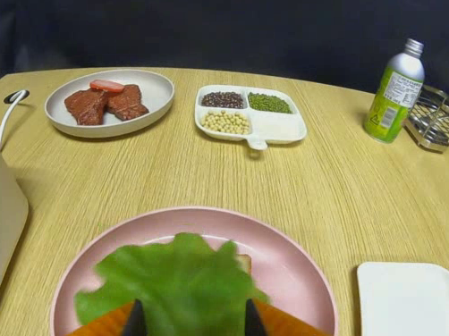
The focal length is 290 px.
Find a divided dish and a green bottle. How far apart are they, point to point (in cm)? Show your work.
Divided dish: at (282, 126), depth ≈ 39.5 cm
Green bottle: at (395, 93), depth ≈ 33.8 cm
Difference in the image plane ≈ 18.3 cm
Depth difference = 39.5 - 33.8 = 5.7 cm
Straight-line distance = √(difference in the image plane² + depth difference²) = √(18.3² + 5.7²) = 19.2 cm
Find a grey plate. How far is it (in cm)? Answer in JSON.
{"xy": [152, 95], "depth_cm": 46.0}
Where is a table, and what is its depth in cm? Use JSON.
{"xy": [349, 184], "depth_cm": 32.8}
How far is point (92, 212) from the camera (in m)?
0.281
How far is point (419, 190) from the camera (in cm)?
32.1
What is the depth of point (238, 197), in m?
0.307
